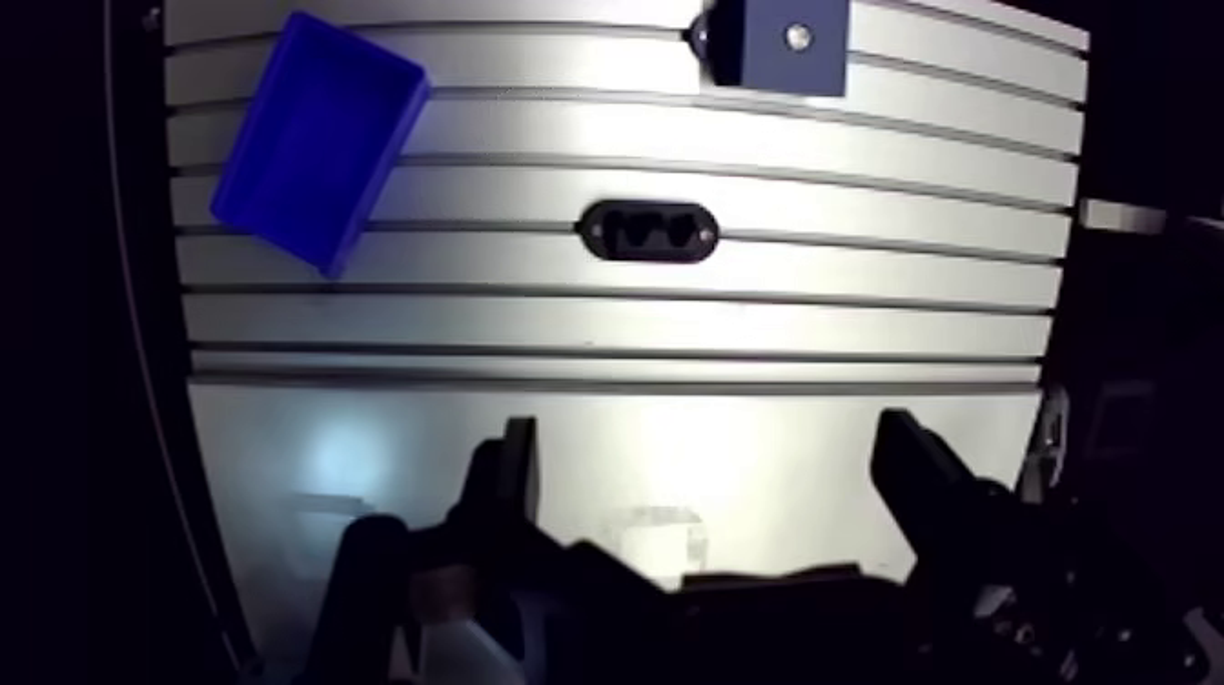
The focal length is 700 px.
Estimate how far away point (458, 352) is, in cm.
55.2
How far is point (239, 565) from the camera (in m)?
0.600
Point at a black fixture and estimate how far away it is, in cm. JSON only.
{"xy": [651, 232], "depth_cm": 50.5}
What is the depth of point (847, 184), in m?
0.521
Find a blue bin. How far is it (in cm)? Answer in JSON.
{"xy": [317, 141], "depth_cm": 48.3}
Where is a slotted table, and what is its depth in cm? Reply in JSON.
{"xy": [601, 392], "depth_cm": 55.6}
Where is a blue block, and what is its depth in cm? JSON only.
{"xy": [782, 44], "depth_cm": 41.2}
